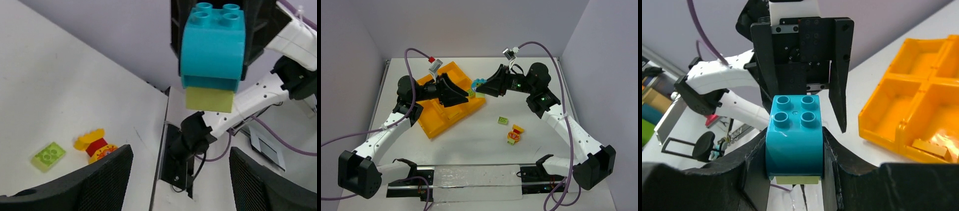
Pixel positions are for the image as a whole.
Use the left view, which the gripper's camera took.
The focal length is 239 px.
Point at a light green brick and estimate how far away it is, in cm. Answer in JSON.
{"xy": [209, 99], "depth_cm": 15.9}
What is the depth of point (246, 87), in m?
0.857
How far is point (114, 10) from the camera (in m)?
0.674
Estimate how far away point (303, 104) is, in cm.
89.9
